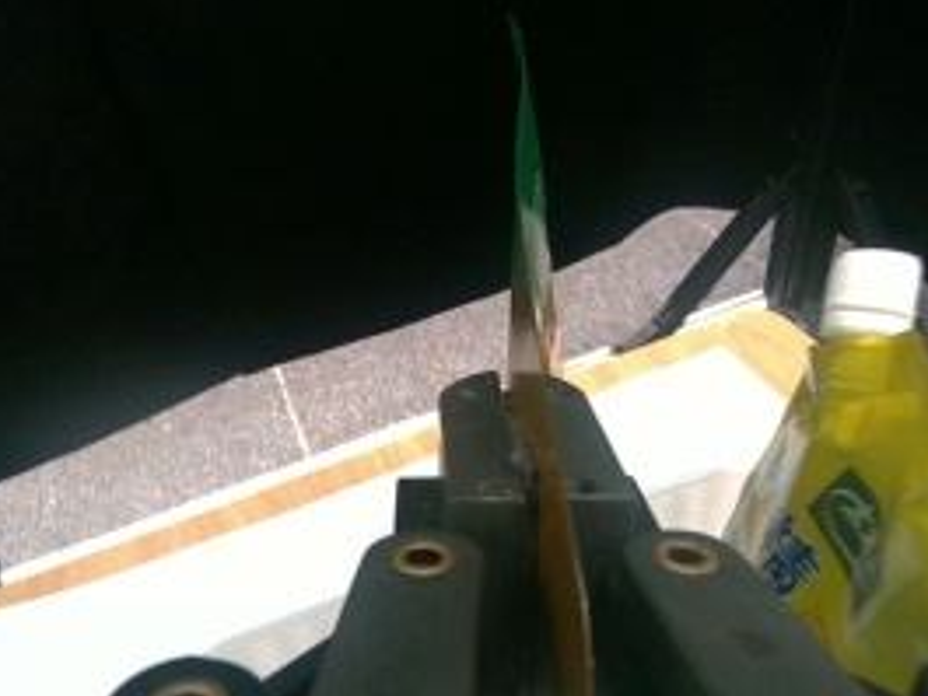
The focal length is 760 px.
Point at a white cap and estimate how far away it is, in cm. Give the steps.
Location: (870, 295)
Opposite edges: (870, 250), (870, 334)
Apparent size = 334 - 250 = 84 px
Actual size: about 2.2 cm
Distance from the camera = focal length * actual size / apparent size = 760 * 2.2 / 84 = 19.9 cm
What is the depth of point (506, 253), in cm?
142.8
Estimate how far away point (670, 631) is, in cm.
6.2
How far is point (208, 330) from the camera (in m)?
1.27
